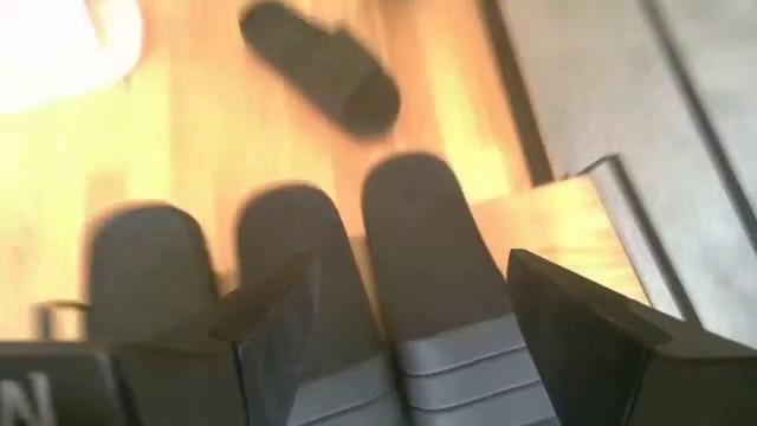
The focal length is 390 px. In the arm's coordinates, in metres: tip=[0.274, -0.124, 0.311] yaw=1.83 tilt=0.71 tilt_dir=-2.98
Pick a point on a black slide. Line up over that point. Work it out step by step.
Black slide: at (319, 57)
Where the gripper would land: (377, 318)
Error right in the picture ≈ -0.061 m
Error up in the picture ≈ 0.298 m
Picture right, in the arm's axes = (cos(yaw), sin(yaw)) = (cos(1.83), sin(1.83)) = (-0.256, 0.967)
Picture up, in the arm's axes = (-sin(yaw), cos(yaw)) = (-0.967, -0.256)
Move = error right × picture right + error up × picture up = -0.061 × (-0.256, 0.967) + 0.298 × (-0.967, -0.256) = (-0.273, -0.135) m
New position = tip + move = (0.274, -0.124) + (-0.273, -0.135) = (0.001, -0.259) m
Distance to move = √((-0.273)² + (-0.135)²) = 0.305 m
Lined up to begin with (within 0.02 m)? 0.305 ≥ 0.02, so no
